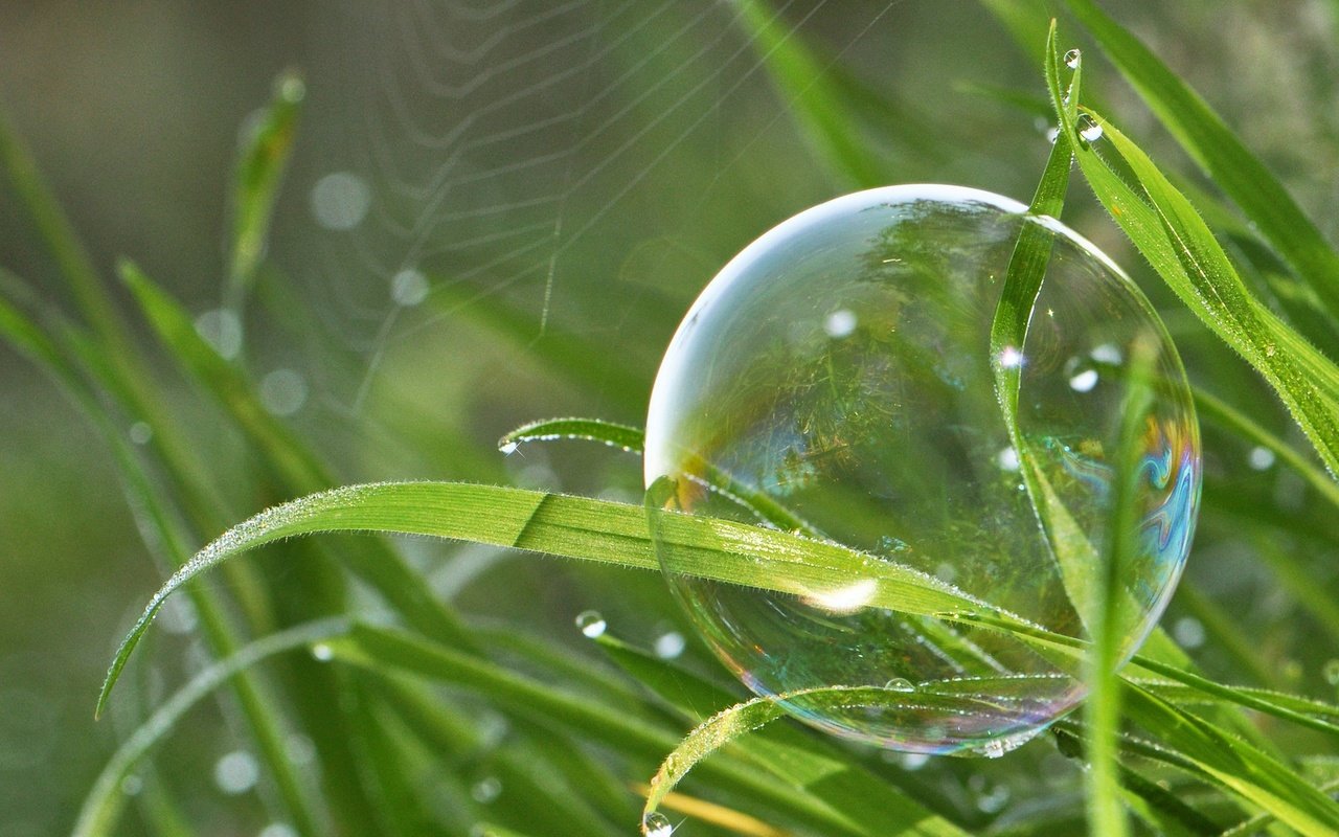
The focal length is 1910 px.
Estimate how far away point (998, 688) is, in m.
0.15
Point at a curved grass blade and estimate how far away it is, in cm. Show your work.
Position in the image: (580, 543)
Edge pixels: (211, 543), (1008, 616)
Size in pixels = √((1008 − 211)² + (616 − 543)²) = 800 px
Real size ≈ 6.2 cm
Depth = focal length × real size / size in pixels = 1910 × 6.2 / 800 = 14.8 cm
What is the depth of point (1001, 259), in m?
0.15
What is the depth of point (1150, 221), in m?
0.15
